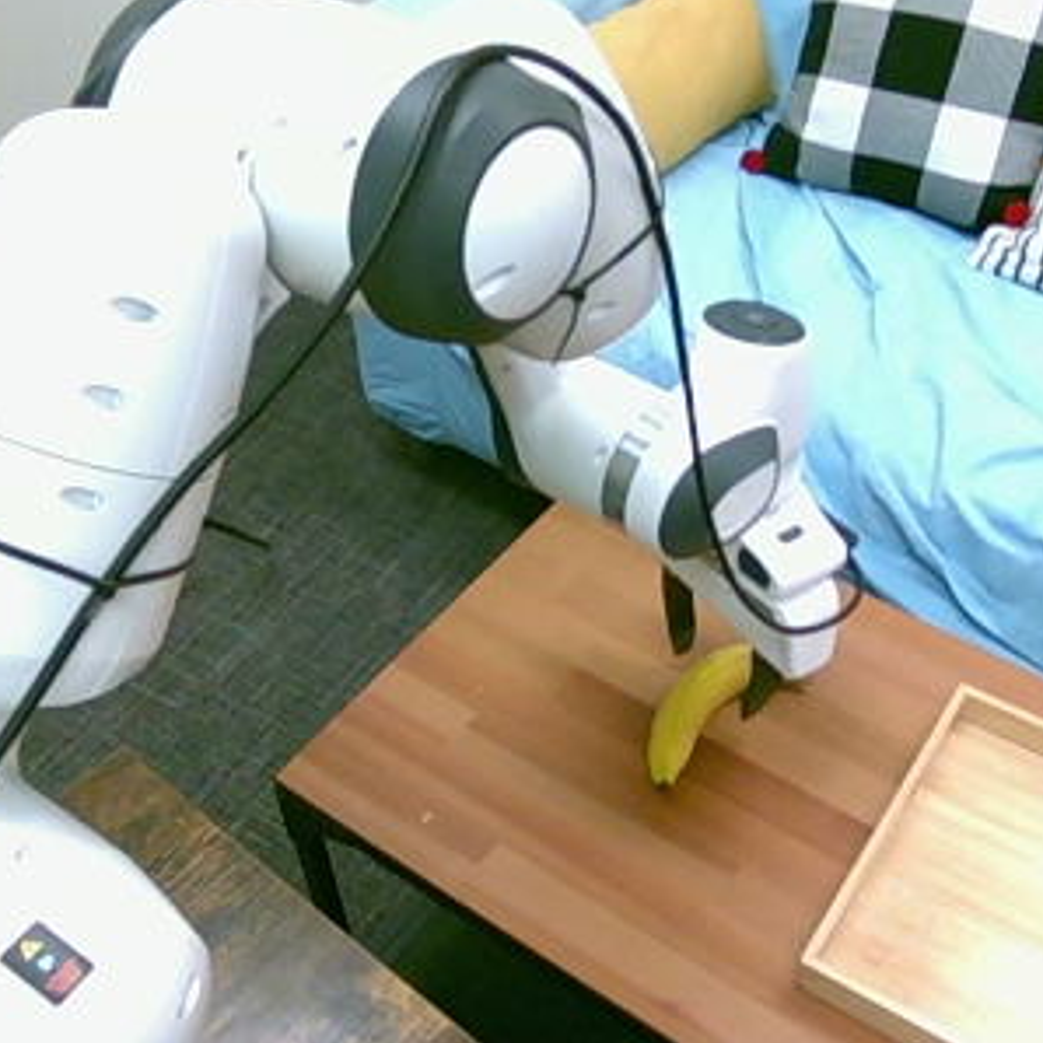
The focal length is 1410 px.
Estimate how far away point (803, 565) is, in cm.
96.8
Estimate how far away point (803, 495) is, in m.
1.000
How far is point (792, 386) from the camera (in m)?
0.909
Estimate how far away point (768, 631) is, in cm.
102.5
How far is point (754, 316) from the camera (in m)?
0.913
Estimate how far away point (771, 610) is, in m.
1.014
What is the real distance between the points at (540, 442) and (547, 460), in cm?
1.2
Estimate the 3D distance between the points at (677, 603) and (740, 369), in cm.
30.0
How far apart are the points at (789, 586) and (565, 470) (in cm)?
18.0
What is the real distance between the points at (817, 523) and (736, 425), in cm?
14.0
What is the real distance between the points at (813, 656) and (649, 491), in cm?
21.8
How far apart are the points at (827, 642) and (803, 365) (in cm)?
21.4
